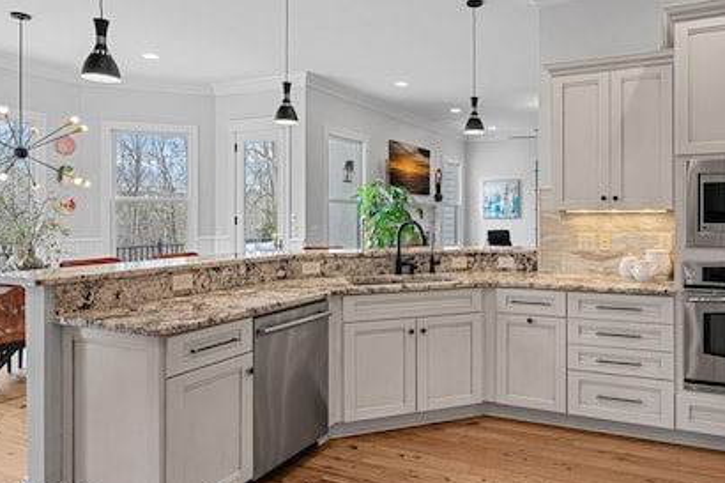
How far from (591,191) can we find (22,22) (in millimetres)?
4836

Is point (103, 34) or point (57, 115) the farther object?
point (57, 115)

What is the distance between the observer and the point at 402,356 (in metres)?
3.37

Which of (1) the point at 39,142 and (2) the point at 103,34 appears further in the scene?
(1) the point at 39,142

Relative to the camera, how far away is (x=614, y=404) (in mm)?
3109

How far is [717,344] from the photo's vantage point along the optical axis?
9.16 feet

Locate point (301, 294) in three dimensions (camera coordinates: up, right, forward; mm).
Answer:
(-280, -311, 3062)

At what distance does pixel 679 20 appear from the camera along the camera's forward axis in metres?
2.79

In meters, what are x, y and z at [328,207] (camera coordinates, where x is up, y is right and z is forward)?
(0.43, -0.39, 6.92)

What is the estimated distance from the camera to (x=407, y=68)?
19.7 feet

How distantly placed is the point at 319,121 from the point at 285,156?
58 cm

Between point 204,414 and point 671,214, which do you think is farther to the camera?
point 671,214

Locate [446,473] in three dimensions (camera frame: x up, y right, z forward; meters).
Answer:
(-1.18, 0.44, 2.84)

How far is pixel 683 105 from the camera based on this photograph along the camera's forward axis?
2.80 m

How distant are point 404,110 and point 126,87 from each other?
12.3 ft

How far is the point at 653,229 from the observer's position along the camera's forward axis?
341 cm

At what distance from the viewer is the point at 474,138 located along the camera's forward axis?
1089cm

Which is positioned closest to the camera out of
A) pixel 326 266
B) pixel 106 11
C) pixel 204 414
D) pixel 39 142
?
pixel 204 414

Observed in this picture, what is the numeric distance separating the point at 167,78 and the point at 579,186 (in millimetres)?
5312

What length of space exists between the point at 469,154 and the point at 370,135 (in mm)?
3905

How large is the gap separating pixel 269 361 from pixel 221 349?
34cm

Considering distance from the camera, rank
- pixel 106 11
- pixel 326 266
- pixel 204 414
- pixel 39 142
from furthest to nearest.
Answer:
pixel 39 142
pixel 106 11
pixel 326 266
pixel 204 414

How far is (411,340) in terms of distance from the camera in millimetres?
3366
